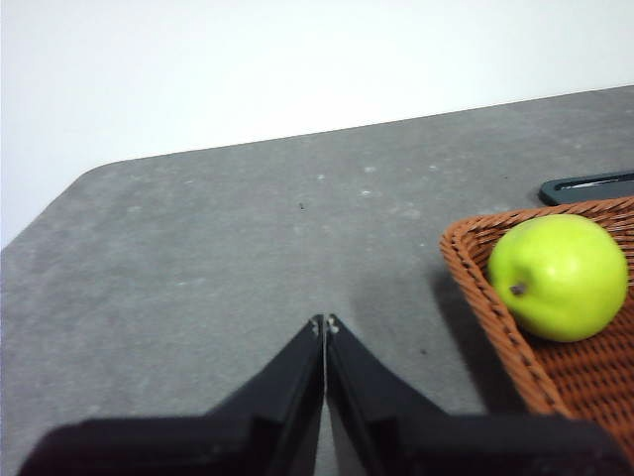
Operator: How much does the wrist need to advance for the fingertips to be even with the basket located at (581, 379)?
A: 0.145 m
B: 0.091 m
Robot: B
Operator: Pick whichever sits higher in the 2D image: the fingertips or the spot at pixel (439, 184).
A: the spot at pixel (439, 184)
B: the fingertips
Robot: A
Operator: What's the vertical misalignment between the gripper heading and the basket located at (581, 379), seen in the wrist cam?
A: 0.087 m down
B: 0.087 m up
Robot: A
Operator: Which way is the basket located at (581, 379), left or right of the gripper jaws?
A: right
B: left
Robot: A
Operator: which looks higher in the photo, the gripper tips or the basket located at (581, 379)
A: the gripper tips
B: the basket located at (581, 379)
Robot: A
